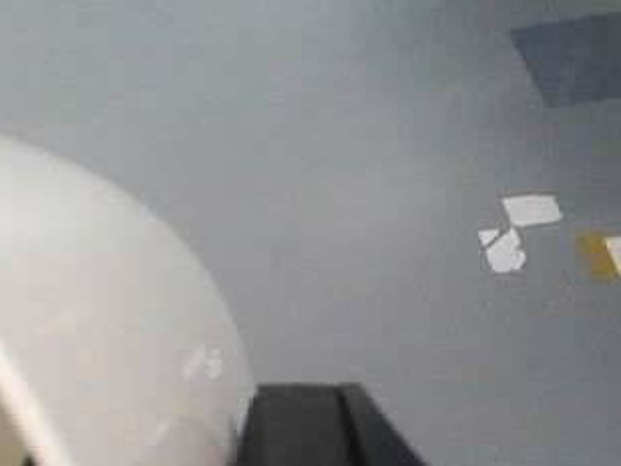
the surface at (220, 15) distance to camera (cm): 164
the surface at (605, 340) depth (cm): 128
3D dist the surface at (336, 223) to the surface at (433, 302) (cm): 17
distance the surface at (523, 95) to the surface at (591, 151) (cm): 14
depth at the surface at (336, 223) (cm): 138
